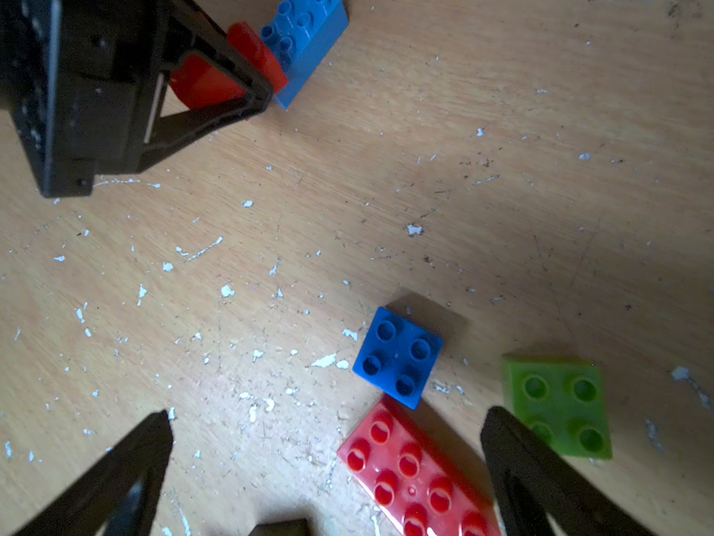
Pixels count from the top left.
L/R offset to the blue brick @ (x=307, y=26) = 0.7 cm left
the lime green square brick @ (x=553, y=391) L/R = right
the lime green square brick @ (x=553, y=391) distance along gripper axis = 2.8 cm
